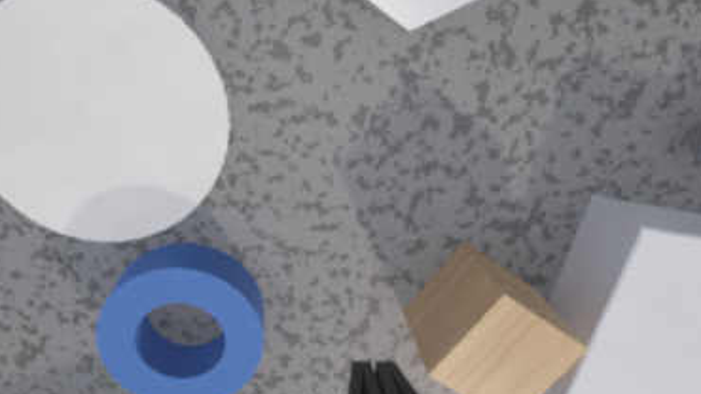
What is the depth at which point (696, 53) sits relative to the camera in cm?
18.4

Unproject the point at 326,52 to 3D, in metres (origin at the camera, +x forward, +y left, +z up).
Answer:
(0.166, 0.009, 0.047)

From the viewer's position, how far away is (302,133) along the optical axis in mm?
174

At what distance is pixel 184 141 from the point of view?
0.17m

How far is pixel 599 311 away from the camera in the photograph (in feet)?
0.60

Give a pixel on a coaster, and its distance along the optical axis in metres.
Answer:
(93, 108), 0.157 metres

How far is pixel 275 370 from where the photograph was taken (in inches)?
8.22

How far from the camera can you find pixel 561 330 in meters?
0.17

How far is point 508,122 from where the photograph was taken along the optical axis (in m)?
0.18

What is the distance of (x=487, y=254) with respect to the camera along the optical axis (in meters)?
0.20

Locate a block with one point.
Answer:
(489, 334)

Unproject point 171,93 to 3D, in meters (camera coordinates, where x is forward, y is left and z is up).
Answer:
(0.159, 0.059, 0.034)
